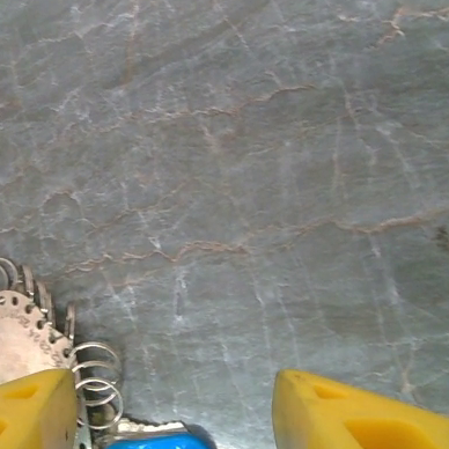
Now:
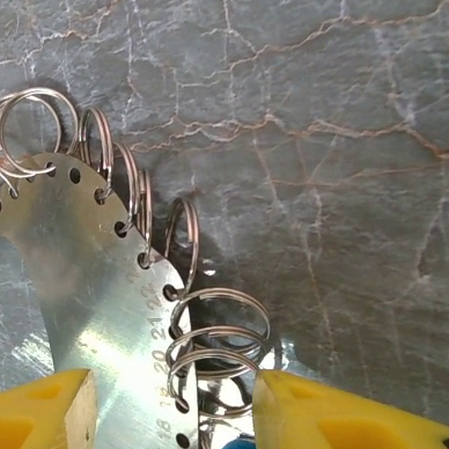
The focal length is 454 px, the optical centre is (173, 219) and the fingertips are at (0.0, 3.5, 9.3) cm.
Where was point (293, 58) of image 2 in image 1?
[111, 228]
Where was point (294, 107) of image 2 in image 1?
[115, 248]
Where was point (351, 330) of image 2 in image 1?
[157, 354]
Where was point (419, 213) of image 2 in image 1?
[171, 287]
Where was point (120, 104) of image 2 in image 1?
[38, 260]
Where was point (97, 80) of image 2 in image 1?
[26, 250]
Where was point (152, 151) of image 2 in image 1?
[55, 282]
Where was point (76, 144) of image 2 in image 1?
[16, 284]
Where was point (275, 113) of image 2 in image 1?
[108, 253]
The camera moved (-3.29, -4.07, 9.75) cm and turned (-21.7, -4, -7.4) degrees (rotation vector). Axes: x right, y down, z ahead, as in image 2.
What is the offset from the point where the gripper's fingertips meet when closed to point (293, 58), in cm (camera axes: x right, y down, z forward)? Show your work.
Match in image 1: (111, 228)
Lens distortion: small
Corrected for the turn = (111, 228) rotated by (21.7, 4, 7.4) degrees = (151, 43)
Shift in x = 151 − 293 = -142 px
Pixels from centre = 151 − 173 = -22 px
Depth = (focal length × move right − pixels from centre × move ahead) / shift = (454 × (-3.29) − (-22) × 9.75) / (-142) = (-1493.66 − (-214.5)) / (-142) = -1279.16 / (-142) = 9.0 cm
Right of the camera = (x − centre x) × depth / focal length = (293 − 173) × 9.0 / 454 = 2.4 cm
Down from the camera = (y − centre y) × depth / focal length = (58 − 219) × 9.0 / 454 = -3.2 cm
Offset = (right, down, depth) − fingertips = (2.4, -3.2, 9.0) − (0.0, 3.5, 9.3) = (2.4, -6.7, -0.3) cm
Between the fingers? no
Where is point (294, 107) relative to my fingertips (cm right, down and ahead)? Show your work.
Match in image 1: (115, 248)
Lens distortion: small
Corrected for the turn = (115, 248) rotated by (21.7, 4, 7.4) degrees = (153, 66)
Shift in x = 153 − 294 = -141 px
Pixels from centre = 153 − 173 = -20 px
Depth = (focal length × move right − pixels from centre × move ahead) / shift = (454 × (-3.29) − (-20) × 9.75) / (-141) = (-1493.66 − (-195)) / (-141) = -1298.66 / (-141) = 9.2 cm
Right of the camera = (x − centre x) × depth / focal length = (294 − 173) × 9.2 / 454 = 2.5 cm
Down from the camera = (y − centre y) × depth / focal length = (107 − 219) × 9.2 / 454 = -2.3 cm
Offset = (right, down, depth) − fingertips = (2.5, -2.3, 9.2) − (0.0, 3.5, 9.3) = (2.5, -5.8, -0.1) cm
Between the fingers? no
